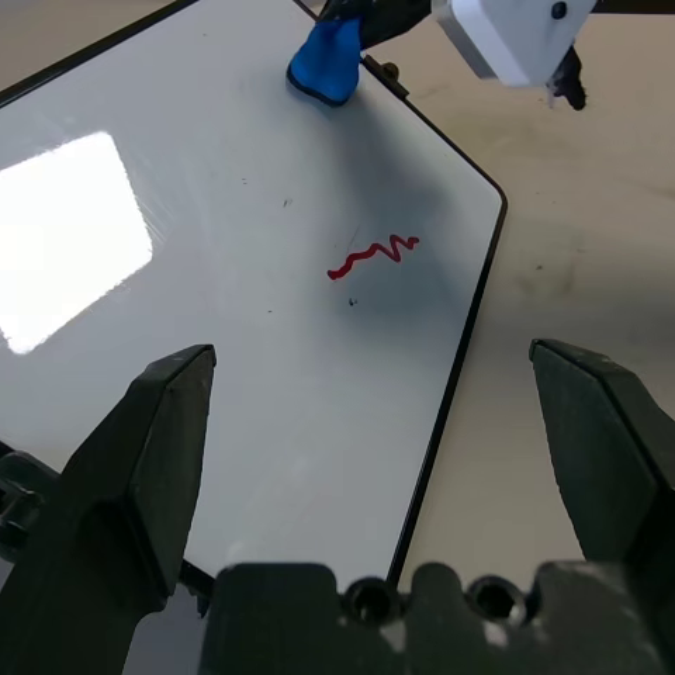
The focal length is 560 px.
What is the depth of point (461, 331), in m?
0.27
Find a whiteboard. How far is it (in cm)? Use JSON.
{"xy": [161, 203], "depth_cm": 20.5}
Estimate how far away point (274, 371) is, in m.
0.20
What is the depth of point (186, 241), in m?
0.20
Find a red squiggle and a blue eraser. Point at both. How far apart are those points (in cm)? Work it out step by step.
Red squiggle: at (395, 239), depth ~ 27.0 cm
Blue eraser: at (324, 69), depth ~ 28.5 cm
Difference across the image ~ 9.7 cm
Depth difference = 28.5 - 27.0 = 1.5 cm
Distance = sqrt(difference across the image**2 + depth difference**2) = sqrt(9.7**2 + 1.5**2) = 9.8 cm
